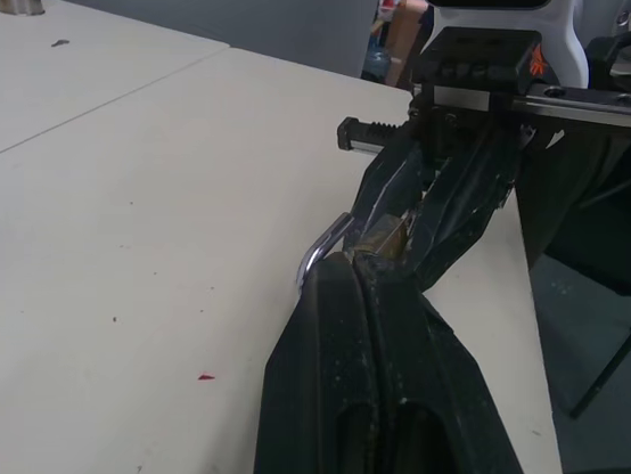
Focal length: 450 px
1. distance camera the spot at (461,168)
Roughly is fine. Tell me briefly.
It's about 13 cm away.
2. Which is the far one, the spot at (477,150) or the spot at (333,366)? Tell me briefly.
The spot at (477,150) is farther.
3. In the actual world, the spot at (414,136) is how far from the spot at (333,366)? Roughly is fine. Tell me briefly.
It comes to 11 cm.
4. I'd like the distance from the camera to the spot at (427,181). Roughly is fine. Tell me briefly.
The camera is 15 cm from the spot at (427,181).
